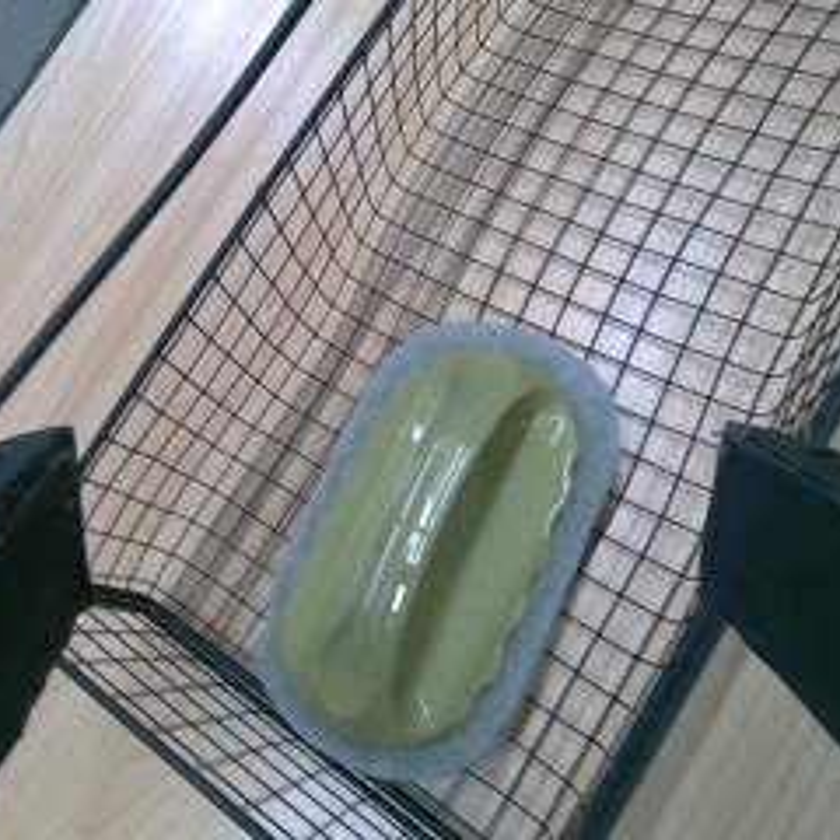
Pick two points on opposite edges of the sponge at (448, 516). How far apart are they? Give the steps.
True size: about 13.3 cm
Endpoints: (351, 763), (521, 334)
Size in the image = sqrt((521 - 351)^2 + (763 - 334)^2) = 461 px
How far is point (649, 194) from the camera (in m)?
0.253
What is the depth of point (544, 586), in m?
0.208
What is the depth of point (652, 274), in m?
0.245
